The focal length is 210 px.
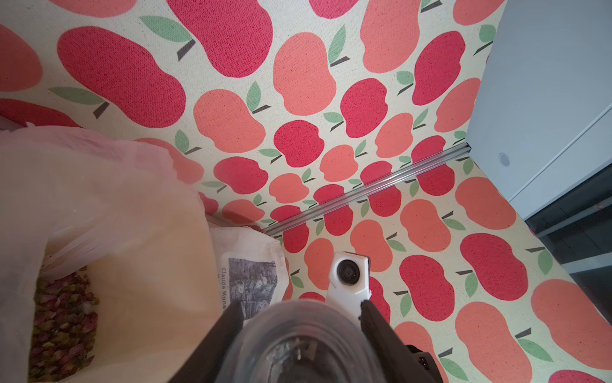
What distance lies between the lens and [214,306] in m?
0.273

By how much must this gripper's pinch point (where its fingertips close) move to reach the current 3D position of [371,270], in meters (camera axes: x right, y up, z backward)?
(0.254, -0.230, -0.686)

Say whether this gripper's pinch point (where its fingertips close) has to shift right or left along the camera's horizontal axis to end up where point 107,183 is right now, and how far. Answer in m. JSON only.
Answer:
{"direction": "left", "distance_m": 0.196}

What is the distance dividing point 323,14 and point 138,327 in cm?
55.4

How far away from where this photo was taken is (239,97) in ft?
1.536

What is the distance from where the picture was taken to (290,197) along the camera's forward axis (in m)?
0.842

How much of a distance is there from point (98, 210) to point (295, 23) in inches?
15.89

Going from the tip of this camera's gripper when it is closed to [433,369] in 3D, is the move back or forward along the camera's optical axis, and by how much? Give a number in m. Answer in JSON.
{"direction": "forward", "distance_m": 0.125}

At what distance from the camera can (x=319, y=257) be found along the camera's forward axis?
34.34 inches

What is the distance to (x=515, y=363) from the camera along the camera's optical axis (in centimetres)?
55.7

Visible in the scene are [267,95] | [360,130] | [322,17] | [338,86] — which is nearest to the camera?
[322,17]

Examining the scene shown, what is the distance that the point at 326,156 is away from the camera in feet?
2.331

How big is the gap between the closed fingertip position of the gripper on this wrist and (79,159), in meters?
0.224

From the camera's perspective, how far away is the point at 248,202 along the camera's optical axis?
0.787 m

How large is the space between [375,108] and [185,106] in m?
0.480

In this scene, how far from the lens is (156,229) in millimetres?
304

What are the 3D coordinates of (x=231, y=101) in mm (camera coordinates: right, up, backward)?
(-156, 177, -471)

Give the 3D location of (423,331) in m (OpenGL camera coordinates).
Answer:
(0.373, -0.411, -0.656)

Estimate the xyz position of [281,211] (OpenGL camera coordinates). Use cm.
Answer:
(-8.6, -9.4, -91.1)

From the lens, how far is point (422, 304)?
0.683m

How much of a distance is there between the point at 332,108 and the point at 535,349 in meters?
0.789

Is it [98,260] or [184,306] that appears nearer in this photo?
[184,306]

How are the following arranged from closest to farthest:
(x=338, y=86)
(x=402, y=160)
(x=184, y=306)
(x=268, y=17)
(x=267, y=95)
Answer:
(x=184, y=306), (x=268, y=17), (x=267, y=95), (x=338, y=86), (x=402, y=160)

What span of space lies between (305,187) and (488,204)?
24.87 inches

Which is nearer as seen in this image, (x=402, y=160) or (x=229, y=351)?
(x=229, y=351)

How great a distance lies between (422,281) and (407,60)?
24.74 inches
